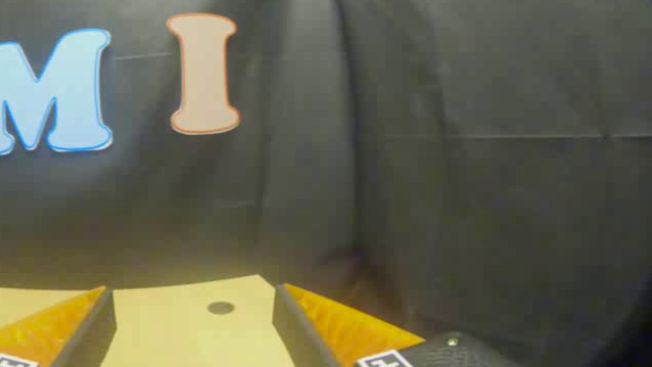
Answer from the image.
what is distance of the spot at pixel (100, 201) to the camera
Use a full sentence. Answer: The camera is separated from the spot at pixel (100, 201) by 55.7 cm.
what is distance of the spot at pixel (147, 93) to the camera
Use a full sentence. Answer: The camera is separated from the spot at pixel (147, 93) by 58.0 cm.
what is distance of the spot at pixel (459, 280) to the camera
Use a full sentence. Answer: The camera is separated from the spot at pixel (459, 280) by 58.1 cm.
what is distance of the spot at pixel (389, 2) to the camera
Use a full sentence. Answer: The camera is separated from the spot at pixel (389, 2) by 62.3 cm.
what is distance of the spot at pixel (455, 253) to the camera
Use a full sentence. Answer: The camera is separated from the spot at pixel (455, 253) by 59.2 cm.
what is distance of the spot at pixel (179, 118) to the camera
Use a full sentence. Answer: The camera is separated from the spot at pixel (179, 118) by 60.7 cm.
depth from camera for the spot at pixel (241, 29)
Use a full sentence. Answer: The spot at pixel (241, 29) is at a depth of 68.0 cm.
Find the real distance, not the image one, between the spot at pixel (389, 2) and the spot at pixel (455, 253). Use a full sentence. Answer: distance from the spot at pixel (389, 2) to the spot at pixel (455, 253) is roughly 58.6 cm
